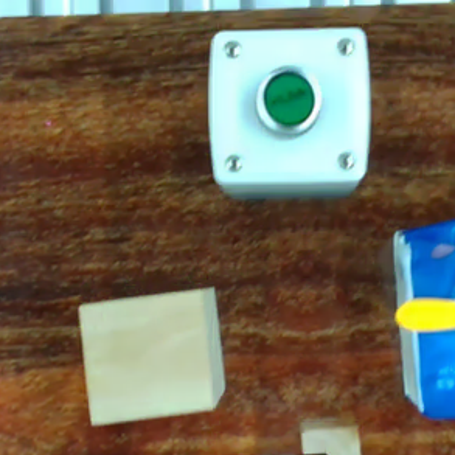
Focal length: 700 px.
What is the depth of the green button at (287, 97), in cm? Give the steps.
Physical size ≈ 2.4 cm
Edges: (270, 80), (308, 118)
Size in pixels = sqrt((308 - 270)^2 + (118 - 80)^2) = 54 px
Depth = focal length * physical size / size in pixels = 700 * 2.4 / 54 = 31.1 cm
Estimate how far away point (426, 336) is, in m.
0.367
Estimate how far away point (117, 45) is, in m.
0.402
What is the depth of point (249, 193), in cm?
37.1
